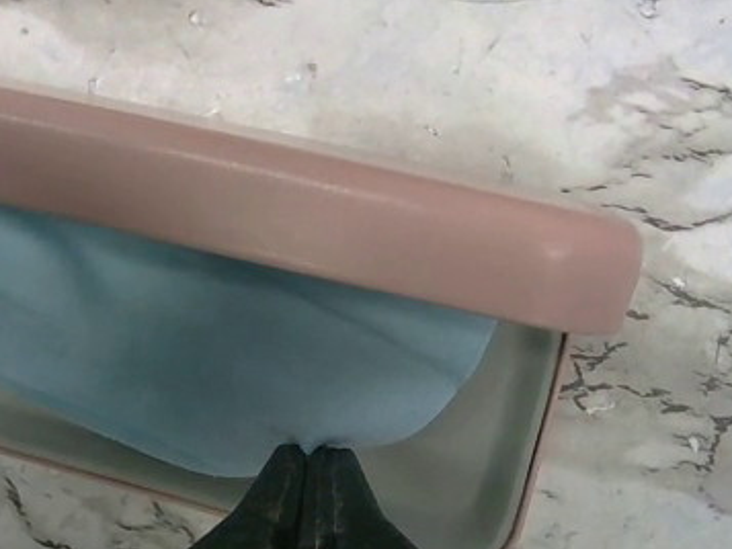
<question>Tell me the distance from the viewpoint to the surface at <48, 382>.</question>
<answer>Depth: 0.172 meters.</answer>
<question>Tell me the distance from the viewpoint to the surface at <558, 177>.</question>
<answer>Depth: 0.179 meters.</answer>
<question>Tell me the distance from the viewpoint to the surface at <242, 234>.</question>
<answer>Depth: 0.104 meters.</answer>
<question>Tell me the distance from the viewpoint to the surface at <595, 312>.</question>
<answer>Depth: 0.100 meters.</answer>
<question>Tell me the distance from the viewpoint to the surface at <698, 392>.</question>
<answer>Depth: 0.173 meters.</answer>
